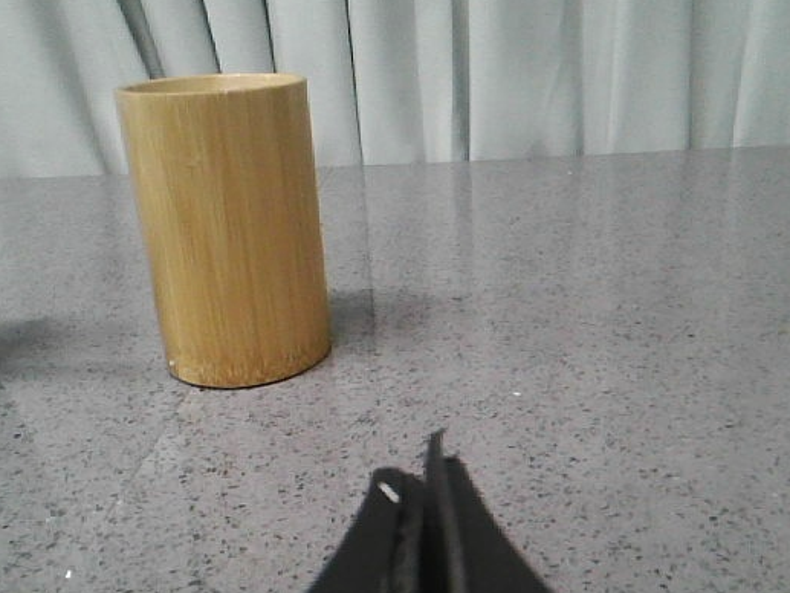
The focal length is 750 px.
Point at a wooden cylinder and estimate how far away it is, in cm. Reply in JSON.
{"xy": [219, 145], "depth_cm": 30.3}
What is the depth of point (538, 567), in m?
0.23
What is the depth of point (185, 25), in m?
0.71
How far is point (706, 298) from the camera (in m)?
0.41
